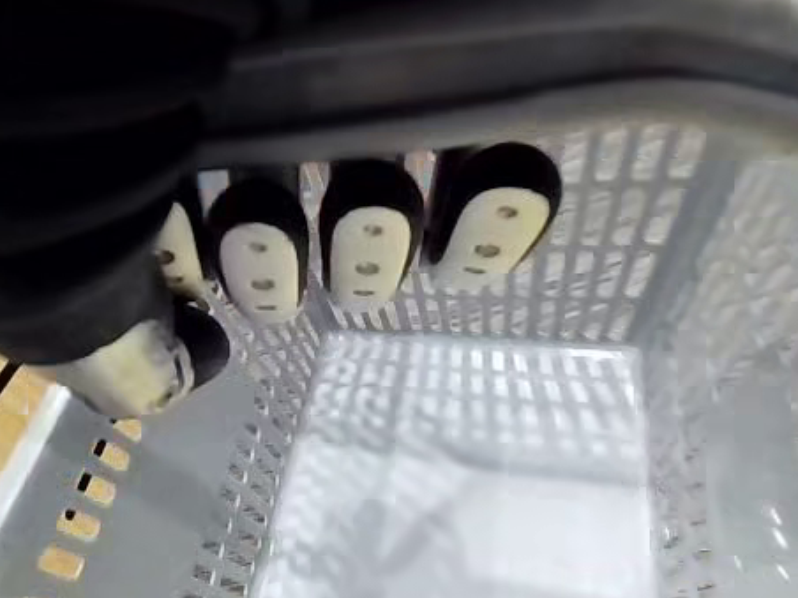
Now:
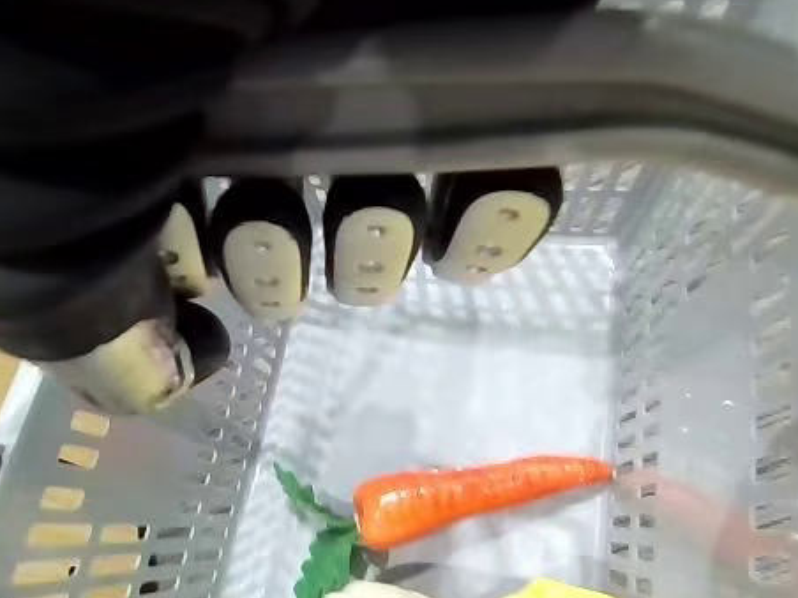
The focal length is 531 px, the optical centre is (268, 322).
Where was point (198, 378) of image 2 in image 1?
on the gripper
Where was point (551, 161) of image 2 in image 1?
on the gripper
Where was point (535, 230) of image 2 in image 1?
on the gripper
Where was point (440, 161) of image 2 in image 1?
on the gripper
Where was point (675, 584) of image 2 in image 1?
out of view
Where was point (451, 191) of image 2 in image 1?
on the gripper
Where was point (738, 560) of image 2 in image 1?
out of view
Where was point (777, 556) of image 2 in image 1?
out of view
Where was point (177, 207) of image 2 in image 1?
on the gripper
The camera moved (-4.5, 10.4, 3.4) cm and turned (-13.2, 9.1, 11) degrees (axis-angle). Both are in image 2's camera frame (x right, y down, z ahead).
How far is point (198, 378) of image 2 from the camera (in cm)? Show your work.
In image 1: it moves with the camera, so can't triangulate
Depth by eye ≈ 11.1 cm
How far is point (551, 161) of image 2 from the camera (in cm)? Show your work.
In image 1: it moves with the camera, so can't triangulate
Depth by eye ≈ 6.8 cm
